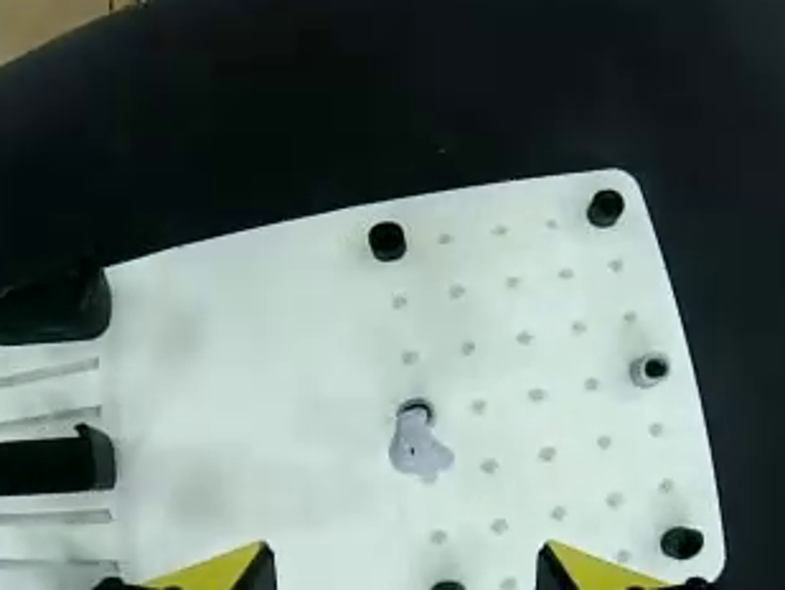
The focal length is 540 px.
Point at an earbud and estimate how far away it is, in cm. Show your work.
Position in the image: (417, 438)
Edges: (399, 408), (432, 479)
Apparent size = √((432 − 399)² + (479 − 408)²) = 78 px
Actual size ≈ 2.2 cm
Distance from the camera = focal length × actual size / apparent size = 540 × 2.2 / 78 = 15.2 cm
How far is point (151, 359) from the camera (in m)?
0.182
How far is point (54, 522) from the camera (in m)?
0.170
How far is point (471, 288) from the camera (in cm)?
18.4
